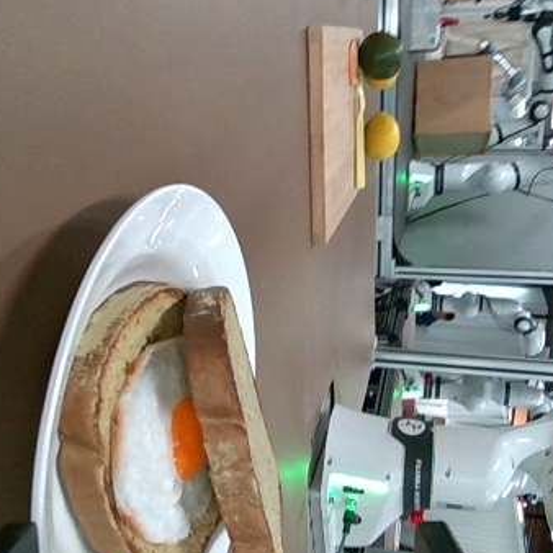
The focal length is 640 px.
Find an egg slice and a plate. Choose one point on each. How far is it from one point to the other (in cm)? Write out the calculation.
Egg slice: at (159, 472), depth ≈ 26.4 cm
Plate: at (177, 239), depth ≈ 30.0 cm
Difference across the image ≈ 10.0 cm
Depth difference = 30.0 − 26.4 = 3.6 cm
Straight-line distance = √(difference across the image² + depth difference²) = √(10.0² + 3.6²) = 10.6 cm
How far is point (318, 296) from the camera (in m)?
0.799
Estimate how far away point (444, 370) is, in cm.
154.6
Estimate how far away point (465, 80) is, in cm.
279.4
